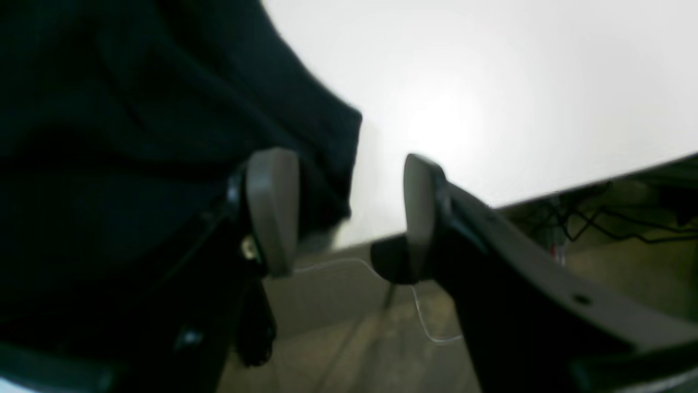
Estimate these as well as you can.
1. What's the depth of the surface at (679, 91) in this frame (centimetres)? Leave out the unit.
19.5
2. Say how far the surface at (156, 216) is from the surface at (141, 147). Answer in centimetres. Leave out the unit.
3.0
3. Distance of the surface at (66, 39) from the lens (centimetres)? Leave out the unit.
11.6
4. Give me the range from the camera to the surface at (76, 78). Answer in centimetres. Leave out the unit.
11.9
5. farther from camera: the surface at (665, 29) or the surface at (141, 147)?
surface at (665, 29)
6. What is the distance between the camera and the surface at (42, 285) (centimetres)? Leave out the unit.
12.5
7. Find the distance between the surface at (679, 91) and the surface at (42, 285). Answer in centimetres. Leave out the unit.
37.3
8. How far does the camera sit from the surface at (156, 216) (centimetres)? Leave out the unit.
12.9
